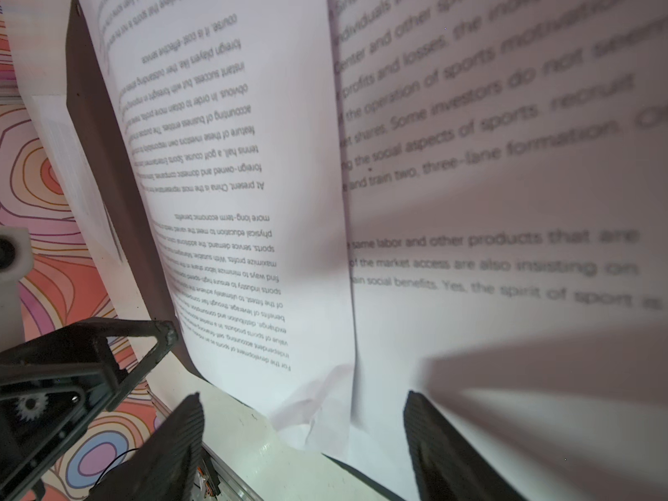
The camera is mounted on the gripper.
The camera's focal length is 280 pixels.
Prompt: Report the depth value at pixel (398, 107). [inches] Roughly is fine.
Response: about 3 inches

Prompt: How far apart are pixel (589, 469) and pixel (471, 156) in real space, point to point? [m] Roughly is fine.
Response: about 0.08 meters

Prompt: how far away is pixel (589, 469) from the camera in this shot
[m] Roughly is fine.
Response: about 0.08 meters

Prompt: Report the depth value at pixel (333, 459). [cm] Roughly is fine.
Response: about 16 centimeters

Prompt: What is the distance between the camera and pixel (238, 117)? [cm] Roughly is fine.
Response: about 10 centimeters

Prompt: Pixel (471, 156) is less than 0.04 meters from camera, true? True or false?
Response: false

